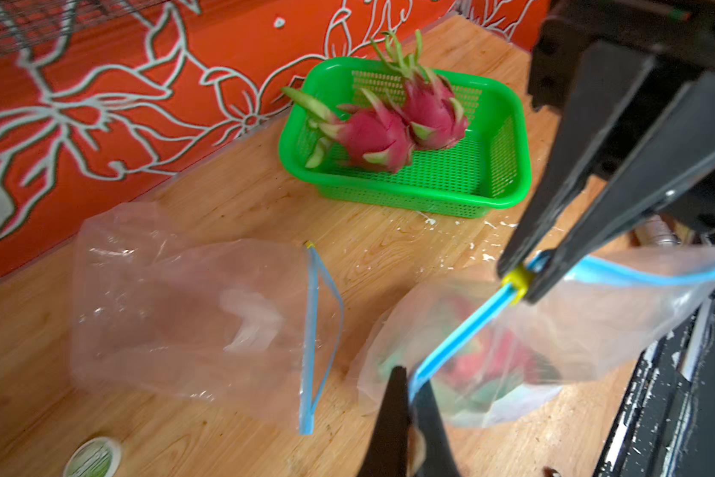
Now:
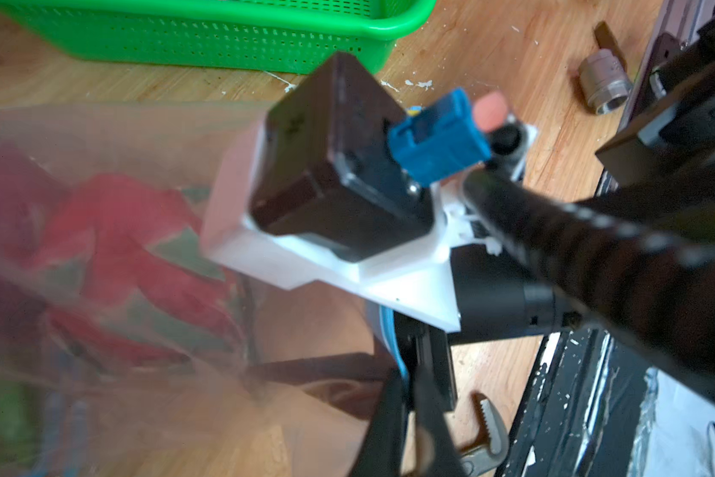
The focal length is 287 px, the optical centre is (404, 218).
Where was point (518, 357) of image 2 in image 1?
[583, 448]
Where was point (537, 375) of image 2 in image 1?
[603, 470]
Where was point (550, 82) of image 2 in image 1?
hidden
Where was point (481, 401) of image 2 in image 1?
[554, 474]
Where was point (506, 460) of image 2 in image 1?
out of view
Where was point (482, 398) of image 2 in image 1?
[554, 472]
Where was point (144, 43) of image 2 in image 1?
[362, 195]
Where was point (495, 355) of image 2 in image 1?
[563, 441]
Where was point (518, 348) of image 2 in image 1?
[584, 441]
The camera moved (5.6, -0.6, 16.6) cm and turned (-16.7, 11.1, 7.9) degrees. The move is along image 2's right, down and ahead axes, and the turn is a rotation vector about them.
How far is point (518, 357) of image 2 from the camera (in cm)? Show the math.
Same point in image 1: (583, 448)
Lens distortion: small, but non-square pixels can throw off triangulation
Depth by eye ≈ 27.9 cm
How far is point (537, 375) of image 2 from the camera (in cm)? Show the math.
Same point in image 1: (603, 470)
Lens distortion: small, but non-square pixels can throw off triangulation
Depth by eye ≈ 28.0 cm
